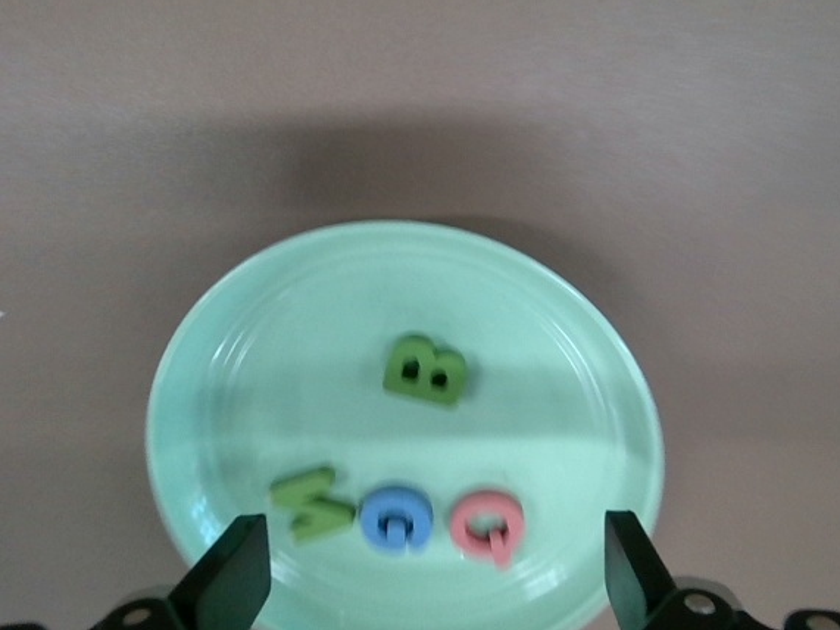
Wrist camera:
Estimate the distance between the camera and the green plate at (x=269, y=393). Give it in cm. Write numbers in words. twenty-four centimetres
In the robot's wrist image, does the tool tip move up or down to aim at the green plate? up
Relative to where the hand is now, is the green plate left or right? left
